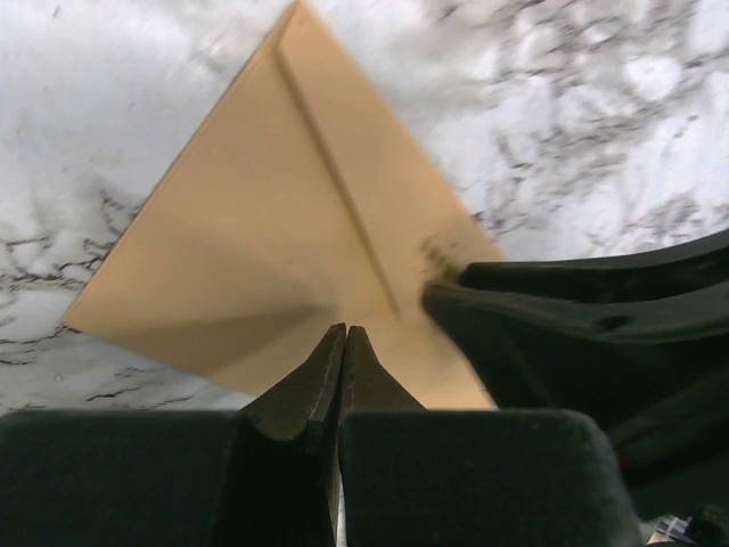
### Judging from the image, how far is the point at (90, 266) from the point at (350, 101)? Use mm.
approx. 91 millimeters

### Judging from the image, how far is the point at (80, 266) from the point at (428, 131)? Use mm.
approx. 125 millimeters

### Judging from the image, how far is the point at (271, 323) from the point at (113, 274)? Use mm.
approx. 52 millimeters

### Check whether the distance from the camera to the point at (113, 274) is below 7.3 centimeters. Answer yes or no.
no

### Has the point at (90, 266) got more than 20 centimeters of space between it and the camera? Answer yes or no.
no

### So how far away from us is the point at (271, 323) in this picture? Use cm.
approx. 15.3 centimeters

